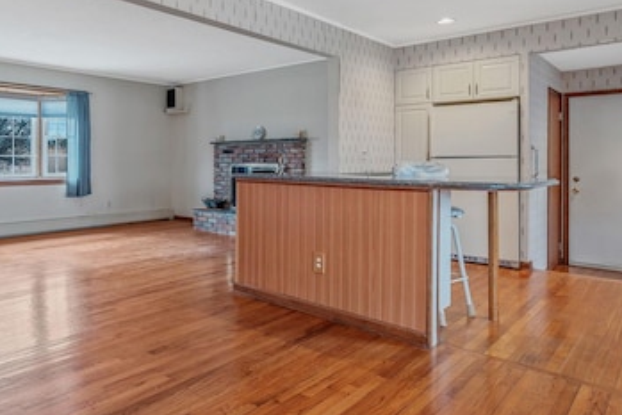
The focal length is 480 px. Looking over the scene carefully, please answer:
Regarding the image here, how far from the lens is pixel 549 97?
6344 millimetres

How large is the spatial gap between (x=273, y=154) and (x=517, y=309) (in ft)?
13.8

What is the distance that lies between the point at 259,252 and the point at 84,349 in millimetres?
1555

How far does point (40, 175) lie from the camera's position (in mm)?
6861

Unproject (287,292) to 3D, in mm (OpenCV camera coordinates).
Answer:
(-202, 622, 3696)

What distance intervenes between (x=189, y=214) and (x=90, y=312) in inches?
213

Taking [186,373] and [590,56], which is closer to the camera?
[186,373]

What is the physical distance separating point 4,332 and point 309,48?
353 centimetres

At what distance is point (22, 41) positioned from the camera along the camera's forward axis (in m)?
5.04

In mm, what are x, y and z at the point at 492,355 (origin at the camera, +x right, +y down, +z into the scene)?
(975, 806, 3024)

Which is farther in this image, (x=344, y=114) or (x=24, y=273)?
(x=344, y=114)

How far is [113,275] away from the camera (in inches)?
173

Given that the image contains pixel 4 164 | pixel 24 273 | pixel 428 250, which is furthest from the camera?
pixel 4 164

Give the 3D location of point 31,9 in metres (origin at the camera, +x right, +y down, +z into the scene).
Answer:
(-2.59, -1.83, 3.94)

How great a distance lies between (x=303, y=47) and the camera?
460 cm

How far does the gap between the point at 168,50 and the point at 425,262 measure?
4381 millimetres

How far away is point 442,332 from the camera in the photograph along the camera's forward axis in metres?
3.35

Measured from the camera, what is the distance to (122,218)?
7953 mm

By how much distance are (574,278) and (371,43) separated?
124 inches

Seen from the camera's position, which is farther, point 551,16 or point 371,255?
point 551,16

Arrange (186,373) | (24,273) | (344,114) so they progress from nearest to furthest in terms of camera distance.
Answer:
(186,373) → (24,273) → (344,114)

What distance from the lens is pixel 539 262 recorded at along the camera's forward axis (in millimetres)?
6005

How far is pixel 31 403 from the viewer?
2.08m
